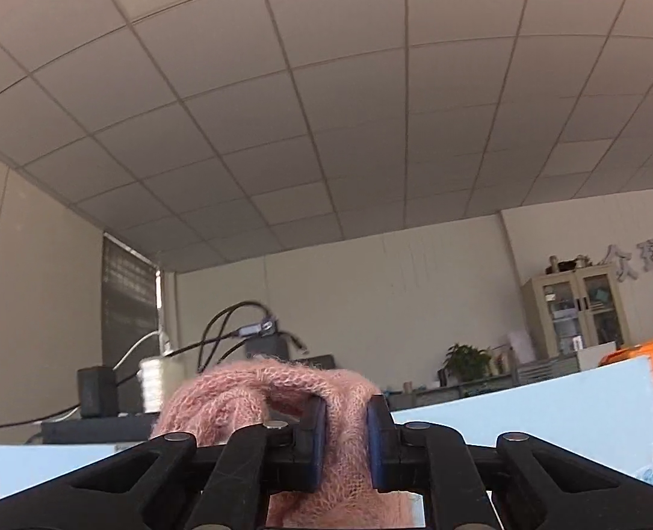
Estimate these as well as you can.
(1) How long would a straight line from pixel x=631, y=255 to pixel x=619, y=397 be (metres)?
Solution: I get 4.36m.
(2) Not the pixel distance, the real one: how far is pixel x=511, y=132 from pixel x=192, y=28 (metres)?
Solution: roughly 2.20m
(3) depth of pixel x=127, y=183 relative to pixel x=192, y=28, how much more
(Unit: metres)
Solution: 1.08m farther.
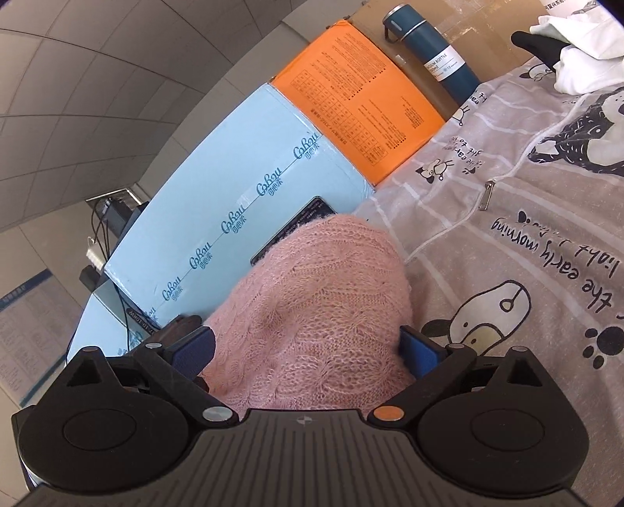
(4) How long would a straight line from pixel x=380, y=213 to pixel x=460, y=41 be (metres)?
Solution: I get 0.41m.
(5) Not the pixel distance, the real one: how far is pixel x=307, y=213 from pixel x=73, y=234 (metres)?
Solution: roughly 3.29m
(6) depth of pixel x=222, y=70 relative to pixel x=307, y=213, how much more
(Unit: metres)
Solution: 2.83m farther.
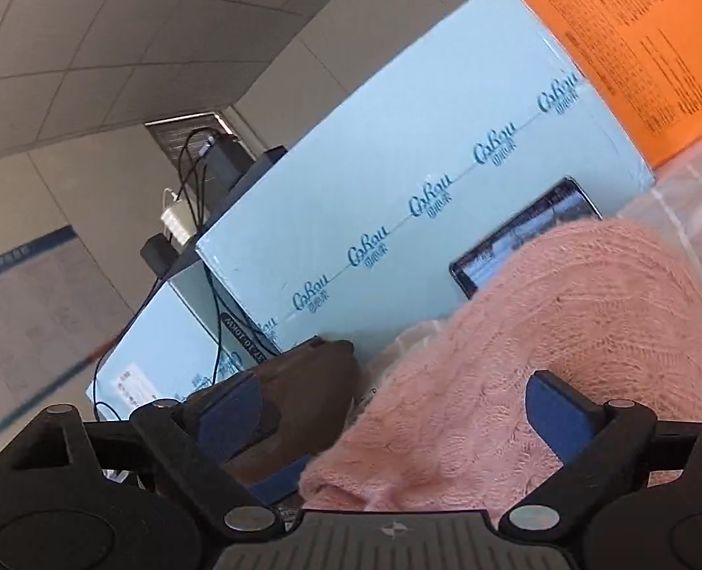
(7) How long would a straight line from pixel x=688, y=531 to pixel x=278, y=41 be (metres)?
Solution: I get 4.52m.
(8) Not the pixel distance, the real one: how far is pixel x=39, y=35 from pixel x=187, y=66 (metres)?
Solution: roughly 1.54m
